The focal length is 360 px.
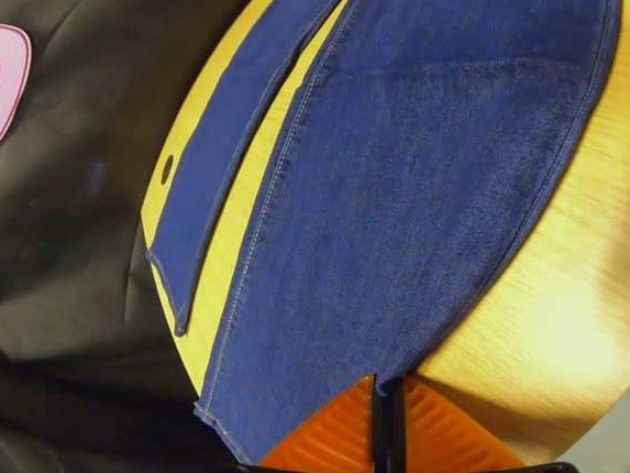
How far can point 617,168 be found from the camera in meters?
0.085

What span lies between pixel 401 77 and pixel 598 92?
111mm

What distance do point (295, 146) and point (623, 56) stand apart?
212mm

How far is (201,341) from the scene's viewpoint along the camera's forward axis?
0.348 metres

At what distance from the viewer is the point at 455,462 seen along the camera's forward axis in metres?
0.073

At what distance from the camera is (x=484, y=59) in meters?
0.134

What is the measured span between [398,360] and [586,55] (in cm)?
17.1

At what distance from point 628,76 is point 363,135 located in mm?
142

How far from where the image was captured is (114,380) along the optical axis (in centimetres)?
69.9

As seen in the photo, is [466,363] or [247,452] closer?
[466,363]

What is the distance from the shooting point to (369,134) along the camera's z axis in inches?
7.38

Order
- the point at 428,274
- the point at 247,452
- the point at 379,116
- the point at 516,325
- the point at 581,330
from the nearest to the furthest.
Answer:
the point at 581,330
the point at 516,325
the point at 428,274
the point at 379,116
the point at 247,452

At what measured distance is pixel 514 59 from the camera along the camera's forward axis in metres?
0.120

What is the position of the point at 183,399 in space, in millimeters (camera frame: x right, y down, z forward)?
(-339, 429, 721)

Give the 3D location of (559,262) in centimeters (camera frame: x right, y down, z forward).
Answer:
(8.3, 1.0, 9.9)

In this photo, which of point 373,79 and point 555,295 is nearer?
point 555,295

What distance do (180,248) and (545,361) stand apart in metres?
0.412

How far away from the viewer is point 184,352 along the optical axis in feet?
1.293

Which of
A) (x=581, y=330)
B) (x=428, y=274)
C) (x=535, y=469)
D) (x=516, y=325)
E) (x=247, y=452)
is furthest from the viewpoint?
(x=247, y=452)

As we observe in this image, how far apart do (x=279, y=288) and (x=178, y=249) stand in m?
0.253

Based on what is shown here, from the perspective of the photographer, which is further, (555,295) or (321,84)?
(321,84)

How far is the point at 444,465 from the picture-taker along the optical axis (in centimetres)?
7.2

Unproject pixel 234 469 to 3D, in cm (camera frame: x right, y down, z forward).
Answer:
(-2.6, 6.8, 7.2)
